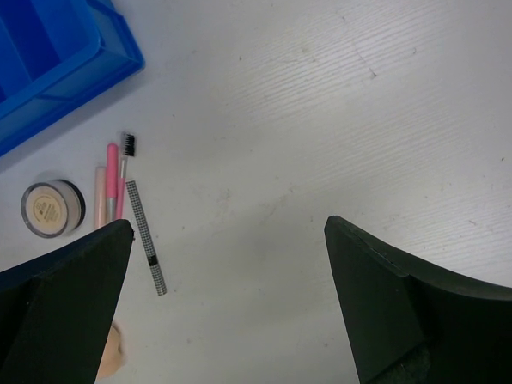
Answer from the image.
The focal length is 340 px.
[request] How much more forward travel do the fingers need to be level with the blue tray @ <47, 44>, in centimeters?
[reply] 24.8
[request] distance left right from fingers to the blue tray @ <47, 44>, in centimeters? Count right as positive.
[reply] -19.0
